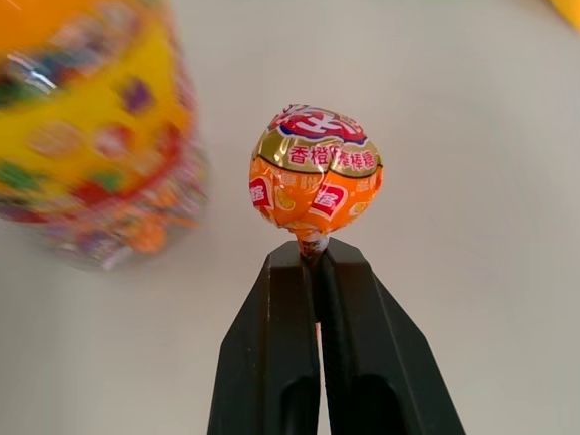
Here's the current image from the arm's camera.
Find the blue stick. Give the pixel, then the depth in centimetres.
Blue stick not visible.
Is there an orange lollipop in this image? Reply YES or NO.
YES.
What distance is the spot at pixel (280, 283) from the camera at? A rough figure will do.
About 8 centimeters.
